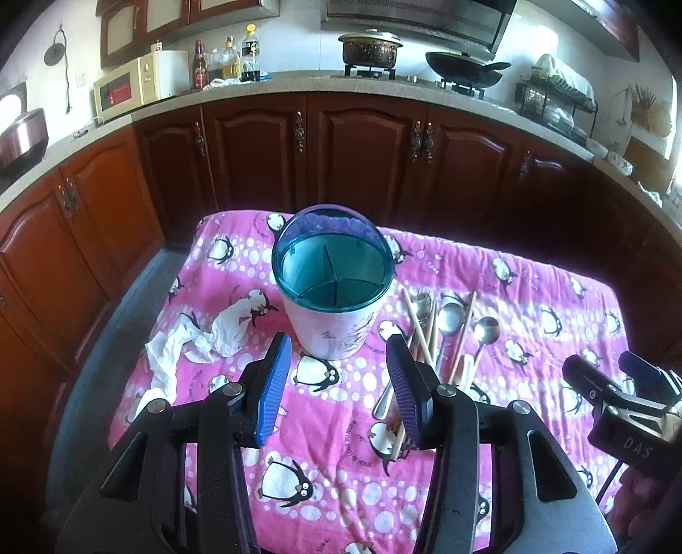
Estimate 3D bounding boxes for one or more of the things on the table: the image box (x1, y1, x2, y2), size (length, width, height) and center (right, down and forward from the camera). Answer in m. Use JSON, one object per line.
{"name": "teal and white container", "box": [272, 205, 394, 360], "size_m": [0.122, 0.116, 0.133], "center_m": [-0.009, 0.018, 0.293]}

